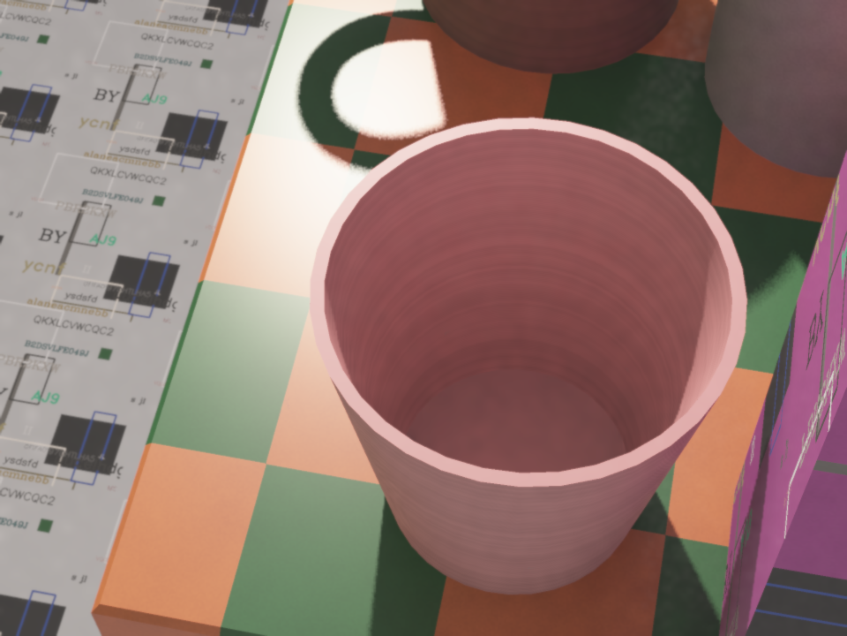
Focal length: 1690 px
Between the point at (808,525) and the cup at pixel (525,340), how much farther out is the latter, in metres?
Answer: It's 0.131 meters farther away.
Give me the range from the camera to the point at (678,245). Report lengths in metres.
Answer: Depth: 0.376 meters.
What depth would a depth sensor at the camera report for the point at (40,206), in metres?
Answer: 1.539 meters from the camera.
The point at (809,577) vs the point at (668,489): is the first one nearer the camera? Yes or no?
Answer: Yes
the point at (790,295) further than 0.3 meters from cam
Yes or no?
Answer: Yes
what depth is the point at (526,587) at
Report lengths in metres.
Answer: It's about 0.406 meters away.
